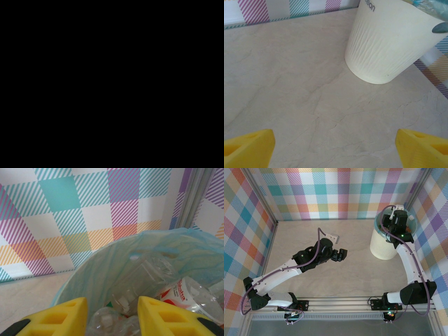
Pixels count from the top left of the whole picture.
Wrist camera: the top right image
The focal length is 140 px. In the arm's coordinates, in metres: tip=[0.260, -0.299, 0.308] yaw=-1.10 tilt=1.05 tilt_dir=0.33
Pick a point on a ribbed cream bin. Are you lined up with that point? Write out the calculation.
Ribbed cream bin: pixel (388, 45)
Where the gripper would land, going straight down: (306, 163)
Error right in the image ≈ 0.166 m
Error up in the image ≈ 0.247 m
Image right, in the arm's axes = (cos(yaw), sin(yaw)) = (cos(-1.10), sin(-1.10)) = (0.454, -0.891)
Image up, in the arm's axes = (-sin(yaw), cos(yaw)) = (0.891, 0.454)
Move = error right × image right + error up × image up = 0.166 × (0.454, -0.891) + 0.247 × (0.891, 0.454) = (0.295, -0.036) m
Target = tip + move = (0.260, -0.299) + (0.295, -0.036) = (0.555, -0.335) m
Length of the move = √(0.295² + (-0.036)²) = 0.297 m
Lined up (within 0.02 m)? 0.297 ≥ 0.02, so no
